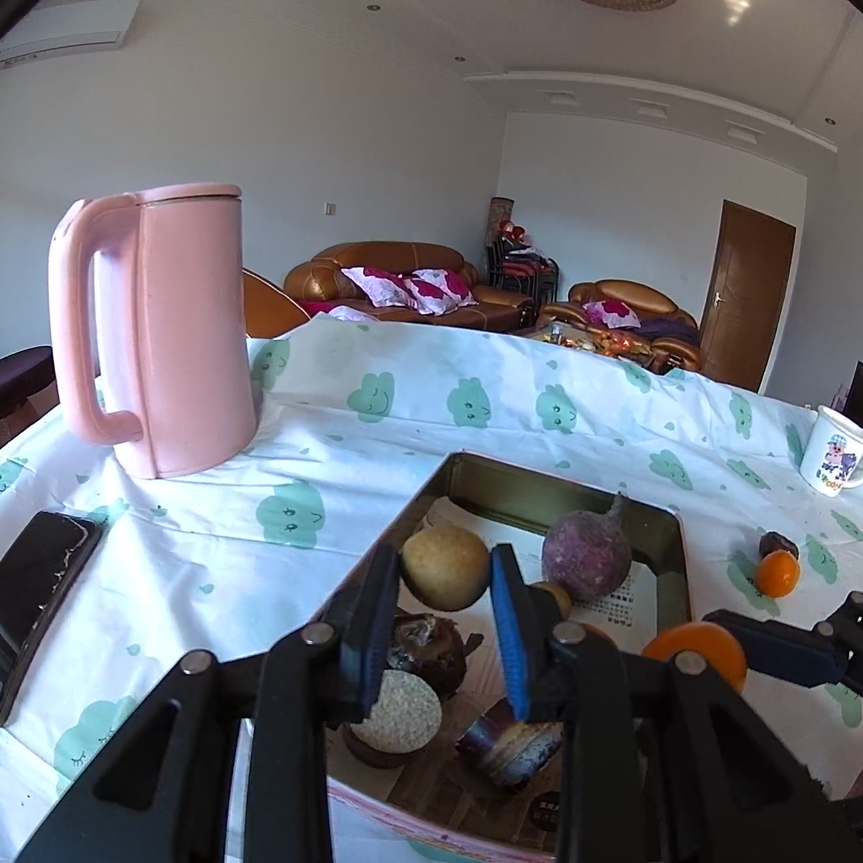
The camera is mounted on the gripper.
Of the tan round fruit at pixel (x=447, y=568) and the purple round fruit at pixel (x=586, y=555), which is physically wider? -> the purple round fruit
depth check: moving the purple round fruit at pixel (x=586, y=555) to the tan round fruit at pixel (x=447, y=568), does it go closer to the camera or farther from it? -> closer
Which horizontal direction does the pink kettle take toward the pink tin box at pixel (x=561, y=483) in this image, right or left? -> right
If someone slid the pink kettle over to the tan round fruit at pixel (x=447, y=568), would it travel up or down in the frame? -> down
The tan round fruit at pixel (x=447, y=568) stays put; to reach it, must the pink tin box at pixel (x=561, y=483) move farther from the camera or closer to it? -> closer
